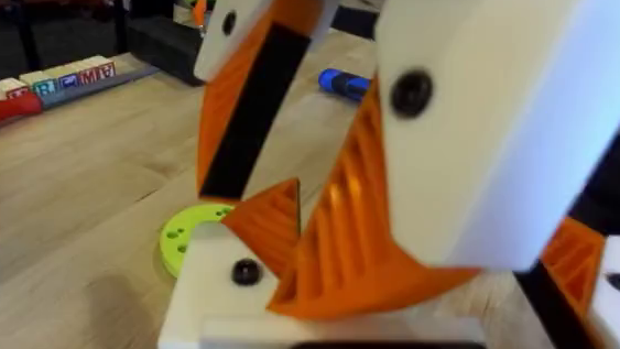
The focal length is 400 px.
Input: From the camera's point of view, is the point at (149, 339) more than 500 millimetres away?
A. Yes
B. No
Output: B
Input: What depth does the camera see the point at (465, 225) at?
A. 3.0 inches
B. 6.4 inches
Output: A
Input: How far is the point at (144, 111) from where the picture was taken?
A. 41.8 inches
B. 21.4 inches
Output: B
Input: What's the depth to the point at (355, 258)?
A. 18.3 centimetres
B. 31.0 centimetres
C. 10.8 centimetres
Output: C
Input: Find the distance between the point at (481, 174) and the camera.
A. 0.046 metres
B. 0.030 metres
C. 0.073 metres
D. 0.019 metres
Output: C
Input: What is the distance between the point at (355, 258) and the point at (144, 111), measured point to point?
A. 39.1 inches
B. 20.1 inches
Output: B
